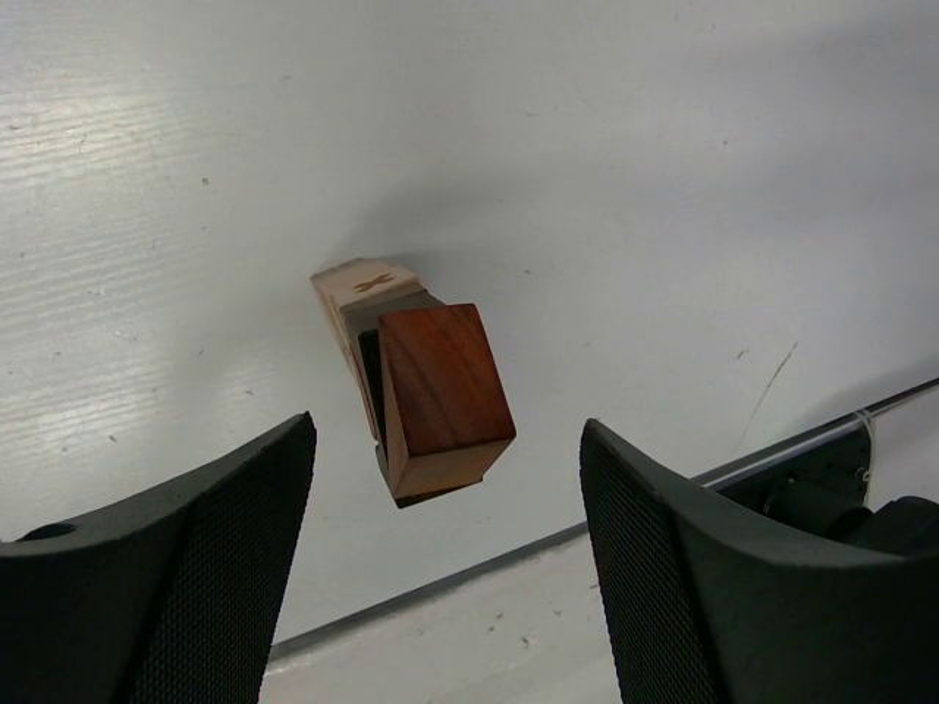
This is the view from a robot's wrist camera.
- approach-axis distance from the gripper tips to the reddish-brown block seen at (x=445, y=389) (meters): 0.010
